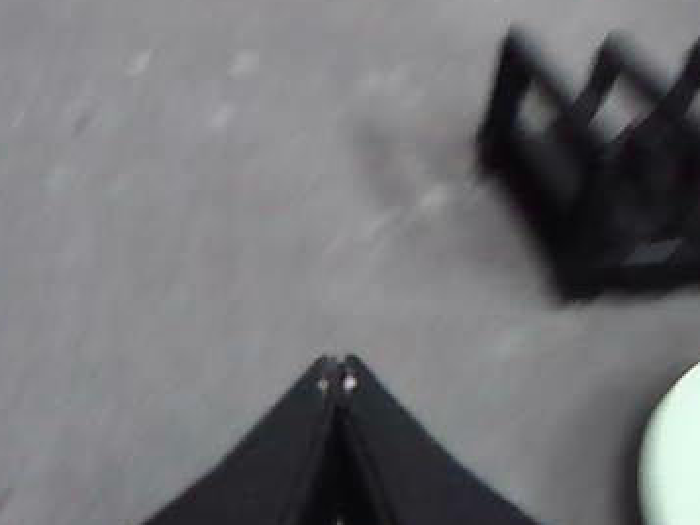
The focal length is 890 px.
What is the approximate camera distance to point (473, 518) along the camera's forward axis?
87mm

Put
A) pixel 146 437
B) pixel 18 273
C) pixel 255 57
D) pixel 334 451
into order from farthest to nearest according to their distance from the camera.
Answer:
1. pixel 255 57
2. pixel 18 273
3. pixel 146 437
4. pixel 334 451

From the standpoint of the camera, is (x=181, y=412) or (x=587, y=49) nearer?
(x=181, y=412)

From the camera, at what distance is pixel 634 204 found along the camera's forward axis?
394mm

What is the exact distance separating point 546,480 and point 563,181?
14.8 centimetres

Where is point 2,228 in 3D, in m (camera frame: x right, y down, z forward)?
(-0.150, -0.015, 0.384)

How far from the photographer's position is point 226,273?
37.4 centimetres

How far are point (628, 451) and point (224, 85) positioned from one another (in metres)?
0.311

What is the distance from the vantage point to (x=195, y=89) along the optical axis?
507mm

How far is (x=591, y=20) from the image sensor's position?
684 millimetres

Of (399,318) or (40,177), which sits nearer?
(399,318)

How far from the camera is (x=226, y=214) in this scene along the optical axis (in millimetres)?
409

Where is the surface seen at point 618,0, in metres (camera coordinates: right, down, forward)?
(0.221, -0.216, 0.727)

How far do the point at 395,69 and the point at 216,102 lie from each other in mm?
127

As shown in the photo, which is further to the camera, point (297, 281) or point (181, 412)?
point (297, 281)

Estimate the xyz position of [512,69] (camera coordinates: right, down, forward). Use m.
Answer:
(0.081, -0.097, 0.441)

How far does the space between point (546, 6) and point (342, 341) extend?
1.477 feet

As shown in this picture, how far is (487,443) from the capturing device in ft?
1.033

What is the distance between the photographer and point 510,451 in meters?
0.313

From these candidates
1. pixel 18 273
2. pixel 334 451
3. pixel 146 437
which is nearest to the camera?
pixel 334 451

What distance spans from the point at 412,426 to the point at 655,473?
0.682 ft

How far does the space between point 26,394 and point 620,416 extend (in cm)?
21.3

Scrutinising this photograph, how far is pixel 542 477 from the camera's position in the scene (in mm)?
306
